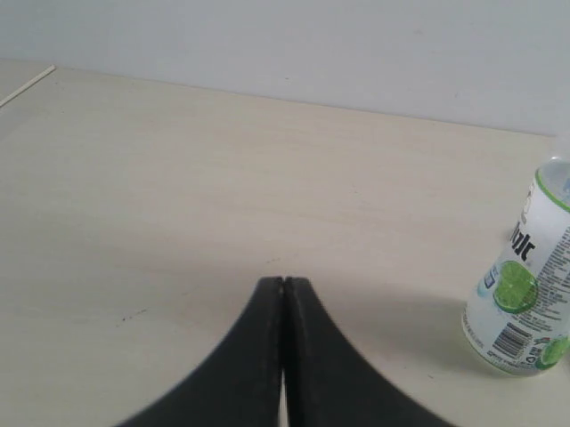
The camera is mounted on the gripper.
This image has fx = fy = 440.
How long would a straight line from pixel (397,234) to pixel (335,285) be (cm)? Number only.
10.1
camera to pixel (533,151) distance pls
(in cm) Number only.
61.4
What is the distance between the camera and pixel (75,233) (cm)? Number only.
37.3
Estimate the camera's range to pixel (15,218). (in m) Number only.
0.379
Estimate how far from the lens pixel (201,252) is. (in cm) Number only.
37.3
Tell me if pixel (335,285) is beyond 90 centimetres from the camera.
no
